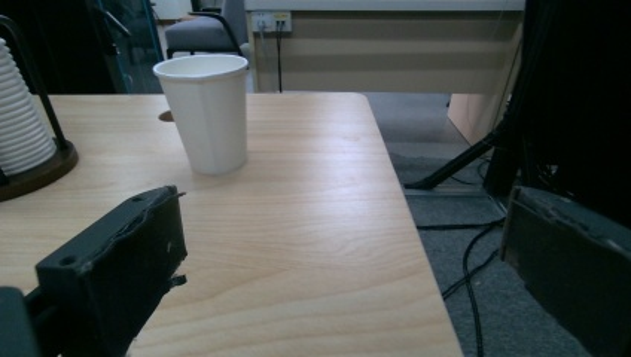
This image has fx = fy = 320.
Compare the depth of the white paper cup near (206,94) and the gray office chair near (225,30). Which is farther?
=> The gray office chair.
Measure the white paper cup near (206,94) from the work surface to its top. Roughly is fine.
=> About 4 inches.
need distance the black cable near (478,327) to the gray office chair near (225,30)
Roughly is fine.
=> About 125 inches.
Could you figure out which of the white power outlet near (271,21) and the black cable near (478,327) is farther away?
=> The white power outlet.
